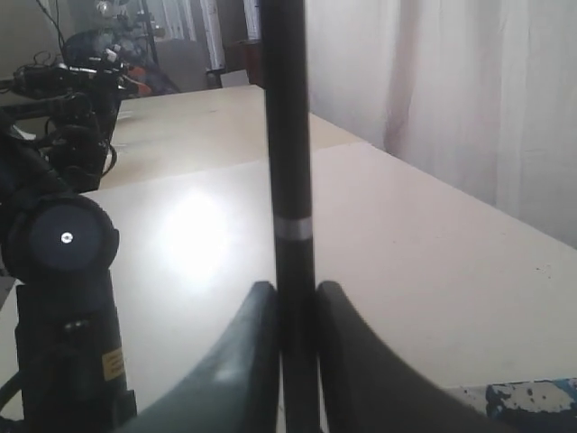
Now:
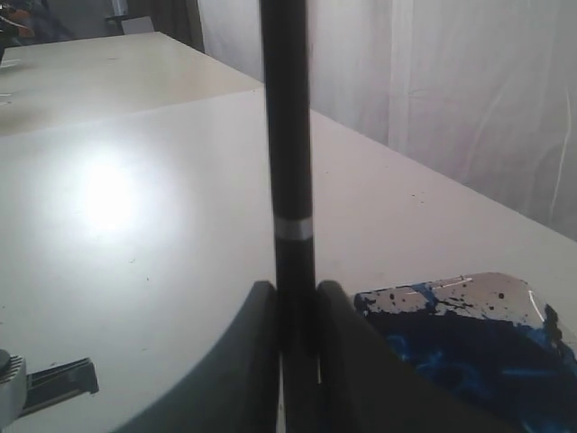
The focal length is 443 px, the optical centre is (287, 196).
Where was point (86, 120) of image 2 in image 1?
[192, 171]
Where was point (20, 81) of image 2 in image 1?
[133, 132]
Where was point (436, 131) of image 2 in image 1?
[557, 197]
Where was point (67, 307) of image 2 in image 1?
[182, 364]
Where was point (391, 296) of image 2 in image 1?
[529, 391]
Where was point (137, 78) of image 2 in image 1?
[236, 131]
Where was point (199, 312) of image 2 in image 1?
hidden
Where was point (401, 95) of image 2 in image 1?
[514, 156]
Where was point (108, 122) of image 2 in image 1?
[212, 173]
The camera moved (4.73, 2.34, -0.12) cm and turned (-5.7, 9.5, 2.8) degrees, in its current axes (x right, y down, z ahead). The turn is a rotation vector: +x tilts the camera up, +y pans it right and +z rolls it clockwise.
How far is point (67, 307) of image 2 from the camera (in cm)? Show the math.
In image 1: (182, 364)
Lens distortion: small
Corrected for the turn = (182, 364) rotated by (5.7, -9.5, -2.8) degrees = (113, 329)
Disparity in x = 113 - 67 = 46 px
Pixels from centre = 113 - 287 = -174 px
Depth = (focal length × move right - pixels from centre × move ahead) / disparity = (443 × 4.73 - (-174) × (-0.12)) / 46 = (2095.39 - 20.88) / 46 = 2074.51 / 46 = 45.1 cm
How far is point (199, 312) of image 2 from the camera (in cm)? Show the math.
In image 1: hidden, so can't triangulate
Depth ≈ 44.8 cm
